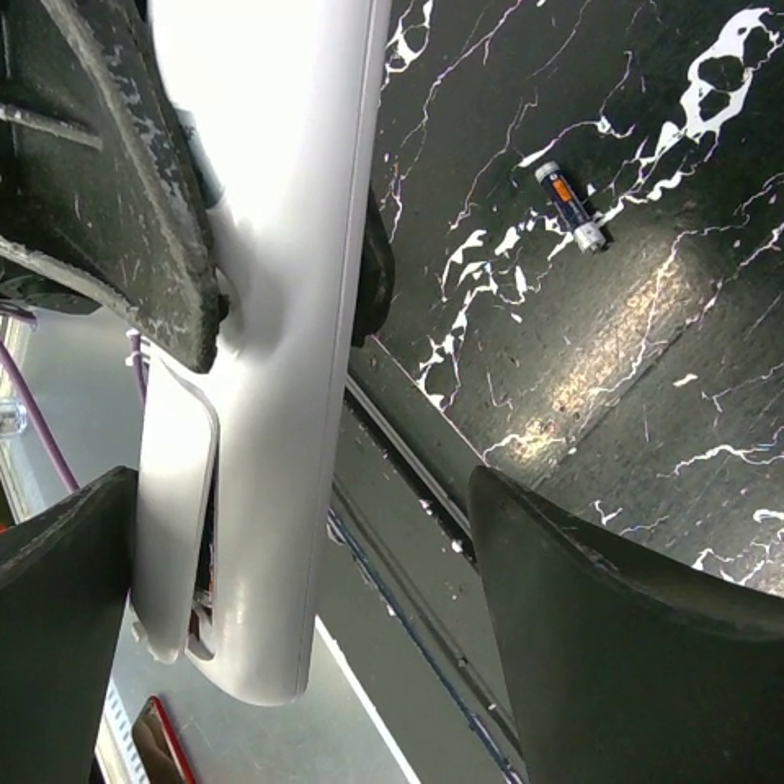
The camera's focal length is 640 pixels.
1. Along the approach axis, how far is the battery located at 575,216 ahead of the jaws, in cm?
14.7
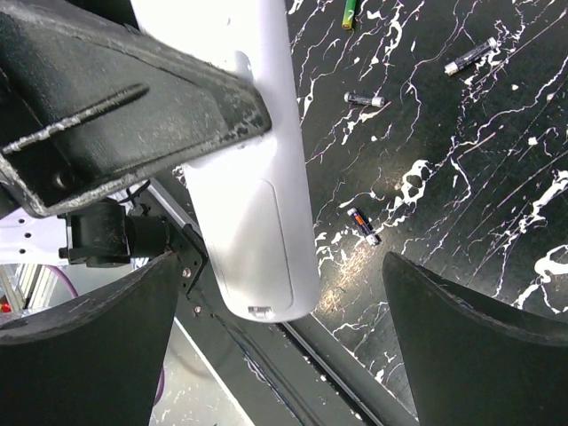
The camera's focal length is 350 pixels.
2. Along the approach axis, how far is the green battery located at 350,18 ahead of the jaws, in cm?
32.0
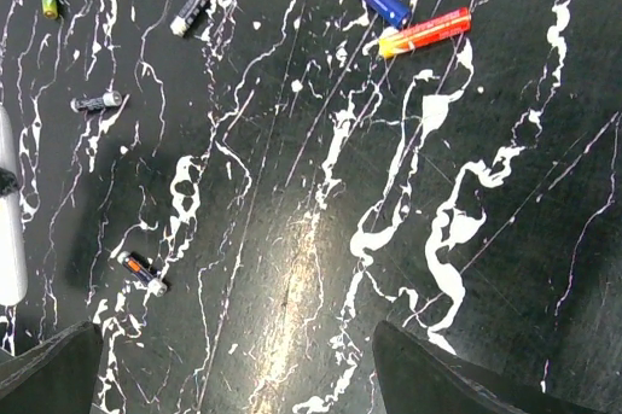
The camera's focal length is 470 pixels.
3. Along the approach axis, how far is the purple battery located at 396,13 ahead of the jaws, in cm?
17.6
